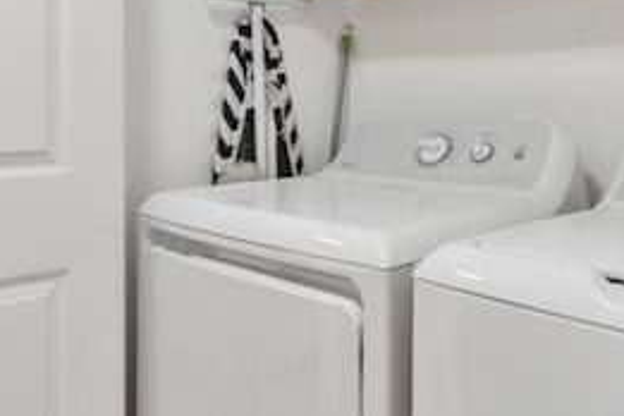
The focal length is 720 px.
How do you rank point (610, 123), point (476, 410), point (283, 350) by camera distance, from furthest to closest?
1. point (610, 123)
2. point (283, 350)
3. point (476, 410)

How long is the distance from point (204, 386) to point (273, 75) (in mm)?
824

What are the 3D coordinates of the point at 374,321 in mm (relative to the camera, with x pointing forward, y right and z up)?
(1104, 95, -162)

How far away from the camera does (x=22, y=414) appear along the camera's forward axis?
1.50 m

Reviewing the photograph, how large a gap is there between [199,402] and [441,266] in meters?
0.66

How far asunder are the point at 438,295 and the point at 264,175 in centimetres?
95

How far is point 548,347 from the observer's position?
91 centimetres

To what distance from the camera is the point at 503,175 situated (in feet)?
4.99

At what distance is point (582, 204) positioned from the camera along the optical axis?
61.6 inches

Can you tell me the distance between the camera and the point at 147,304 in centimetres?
160

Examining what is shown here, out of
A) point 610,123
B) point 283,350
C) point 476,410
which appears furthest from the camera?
point 610,123

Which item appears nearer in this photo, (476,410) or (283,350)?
(476,410)

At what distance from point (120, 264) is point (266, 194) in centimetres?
34

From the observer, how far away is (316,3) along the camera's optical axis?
78.1 inches

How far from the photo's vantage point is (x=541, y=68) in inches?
65.0

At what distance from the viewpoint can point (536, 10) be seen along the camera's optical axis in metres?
1.64

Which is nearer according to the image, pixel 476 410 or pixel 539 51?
pixel 476 410

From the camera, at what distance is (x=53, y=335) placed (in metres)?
1.52

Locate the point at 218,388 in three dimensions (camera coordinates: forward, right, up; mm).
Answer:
(1404, -169, -323)

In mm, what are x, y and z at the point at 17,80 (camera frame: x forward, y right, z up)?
(1380, -563, 252)

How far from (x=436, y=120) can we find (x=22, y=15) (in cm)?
94

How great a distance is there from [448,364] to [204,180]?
99cm
